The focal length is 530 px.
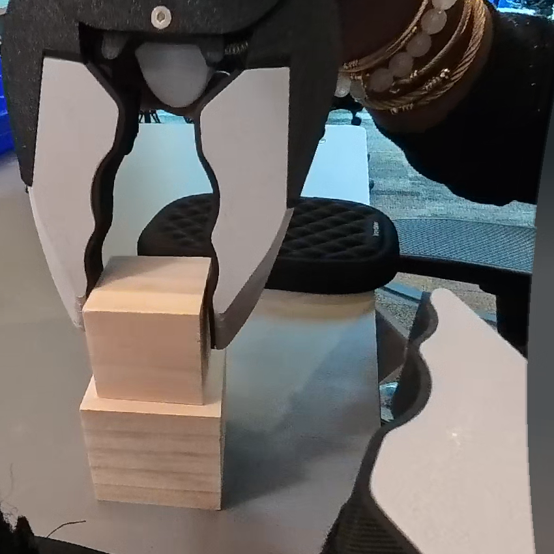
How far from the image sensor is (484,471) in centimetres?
8.1

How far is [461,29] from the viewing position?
272mm

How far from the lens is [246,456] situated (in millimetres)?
227

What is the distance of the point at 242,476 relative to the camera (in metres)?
0.217

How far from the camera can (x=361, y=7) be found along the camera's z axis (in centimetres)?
24.2

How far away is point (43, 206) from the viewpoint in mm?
163

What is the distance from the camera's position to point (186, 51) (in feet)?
0.553
